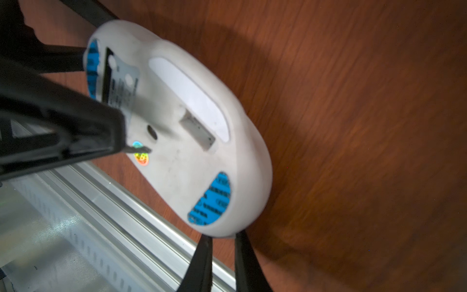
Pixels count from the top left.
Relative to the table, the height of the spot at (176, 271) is 0.0 cm.
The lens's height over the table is 8.3 cm.
